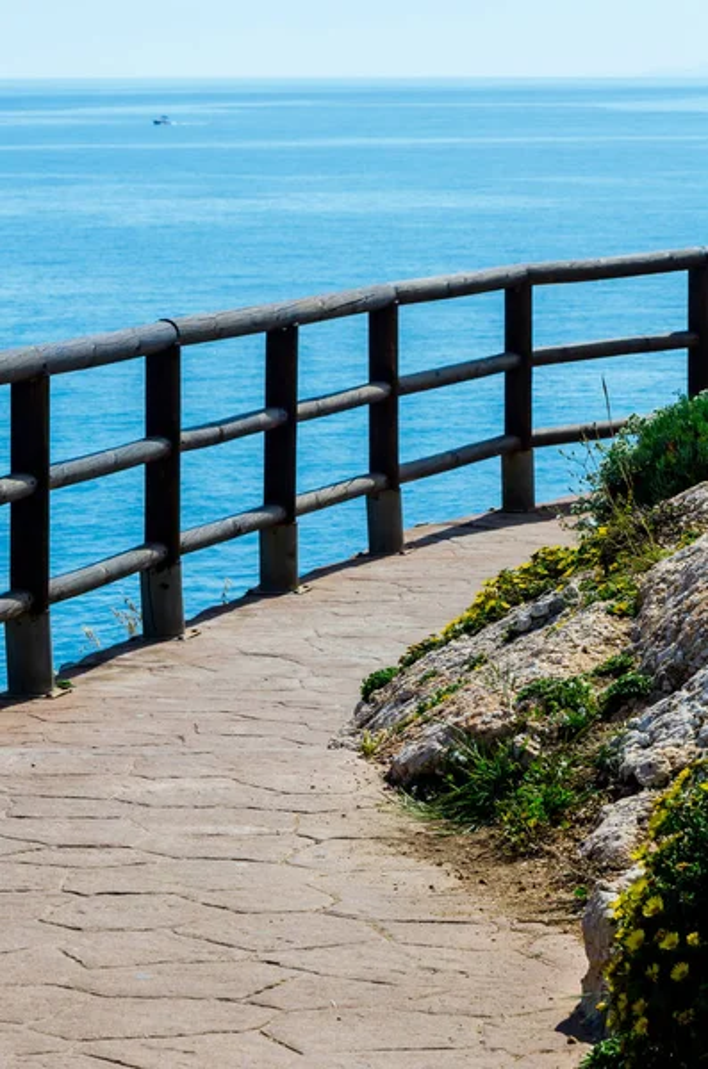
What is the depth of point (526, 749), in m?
9.438
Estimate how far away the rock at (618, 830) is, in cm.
833.8
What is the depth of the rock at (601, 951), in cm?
713.9
